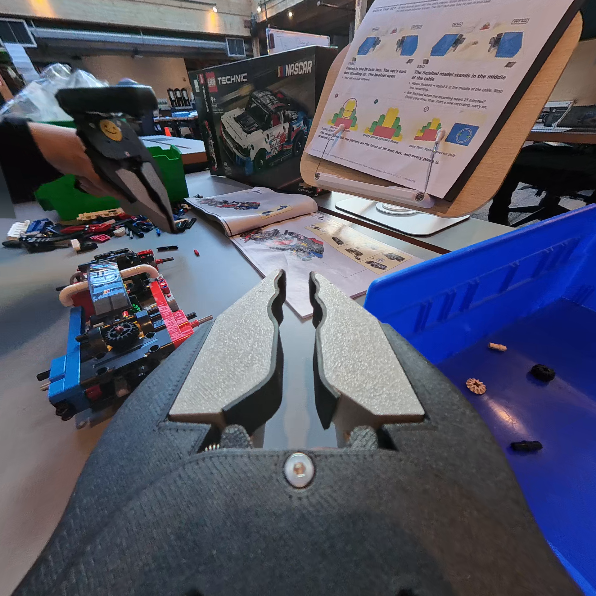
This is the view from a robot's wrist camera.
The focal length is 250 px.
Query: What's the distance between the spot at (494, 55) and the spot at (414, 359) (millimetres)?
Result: I get 432 mm.
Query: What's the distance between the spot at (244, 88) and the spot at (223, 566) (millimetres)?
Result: I get 787 mm.
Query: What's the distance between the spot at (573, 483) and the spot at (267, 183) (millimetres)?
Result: I get 741 mm.
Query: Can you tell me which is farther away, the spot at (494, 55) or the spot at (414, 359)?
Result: the spot at (494, 55)
